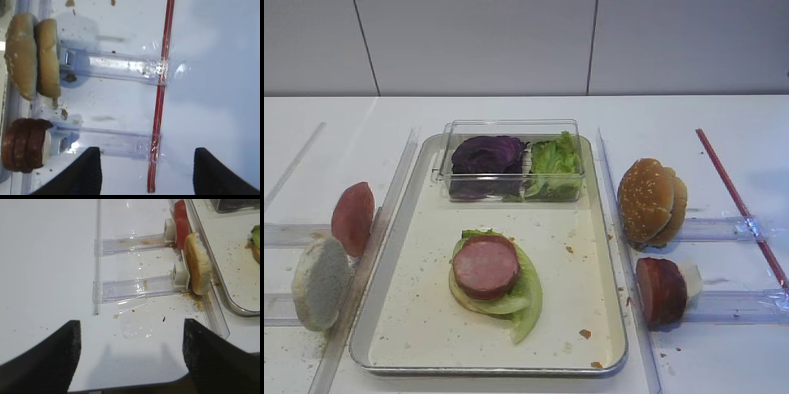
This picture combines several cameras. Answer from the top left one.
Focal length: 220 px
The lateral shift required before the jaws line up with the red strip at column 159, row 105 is 0.017 metres to the right.
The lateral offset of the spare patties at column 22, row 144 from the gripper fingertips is 0.134 metres to the left.
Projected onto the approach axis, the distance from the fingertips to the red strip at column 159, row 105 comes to 0.189 metres.
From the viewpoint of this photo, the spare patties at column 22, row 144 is 0.242 metres away.
